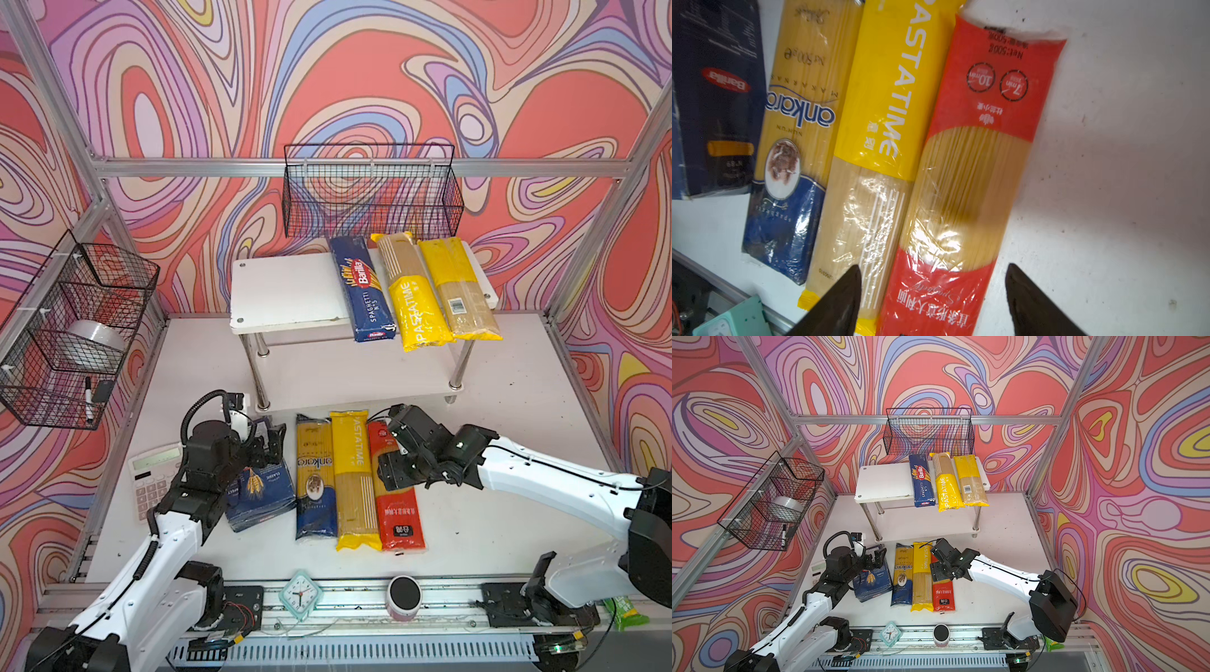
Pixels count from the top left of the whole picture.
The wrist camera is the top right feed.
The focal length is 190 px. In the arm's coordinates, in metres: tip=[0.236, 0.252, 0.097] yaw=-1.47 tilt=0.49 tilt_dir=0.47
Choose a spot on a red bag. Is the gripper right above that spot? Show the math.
Red bag: pixel (986, 131)
Spot straight below the gripper: (948, 232)
Error right in the picture ≈ 0.030 m
Error up in the picture ≈ 0.077 m
Picture right, in the arm's axes = (cos(yaw), sin(yaw)) = (cos(-1.47), sin(-1.47)) = (0.101, -0.995)
Picture up, in the arm's axes = (-sin(yaw), cos(yaw)) = (0.995, 0.101)
Move = error right × picture right + error up × picture up = 0.030 × (0.101, -0.995) + 0.077 × (0.995, 0.101) = (0.080, -0.022) m
Goal = tip + move = (0.236, 0.252) + (0.080, -0.022) = (0.316, 0.230) m
Length of the move = √(0.080² + (-0.022)²) = 0.083 m
Lined up (within 0.02 m)? 0.083 ≥ 0.02, so no
